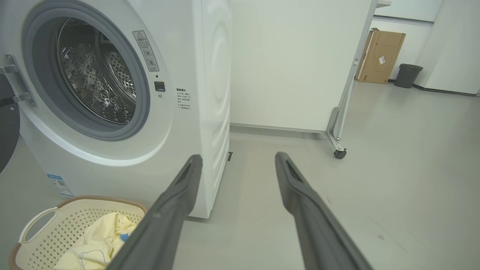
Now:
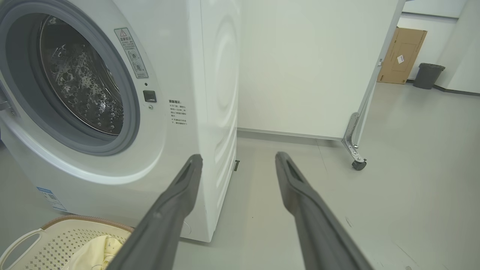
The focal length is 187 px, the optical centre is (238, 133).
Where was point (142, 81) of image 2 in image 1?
[153, 74]
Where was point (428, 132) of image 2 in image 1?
[404, 126]
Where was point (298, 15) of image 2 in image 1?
[283, 20]
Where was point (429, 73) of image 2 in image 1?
[408, 73]
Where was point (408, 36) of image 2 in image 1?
[388, 39]
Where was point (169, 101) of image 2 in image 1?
[176, 89]
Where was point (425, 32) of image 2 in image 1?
[404, 35]
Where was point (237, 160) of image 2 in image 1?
[230, 152]
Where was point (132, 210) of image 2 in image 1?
[138, 191]
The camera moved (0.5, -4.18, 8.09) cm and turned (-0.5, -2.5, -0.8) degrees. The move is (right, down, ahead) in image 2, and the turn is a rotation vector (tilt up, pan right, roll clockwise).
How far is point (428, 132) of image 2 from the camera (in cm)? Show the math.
Match in image 1: (404, 126)
Lens distortion: too large to triangulate
Depth by eye ≈ 121.9 cm
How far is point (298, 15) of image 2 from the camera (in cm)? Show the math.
Match in image 1: (283, 20)
Lens distortion: small
With the camera's turn undone = (283, 20) rotated by (0.5, 2.5, 0.8) degrees = (294, 17)
Disparity in x = 294 - 298 = -4 px, too small to triangulate
Depth by eye ≈ 73.8 cm
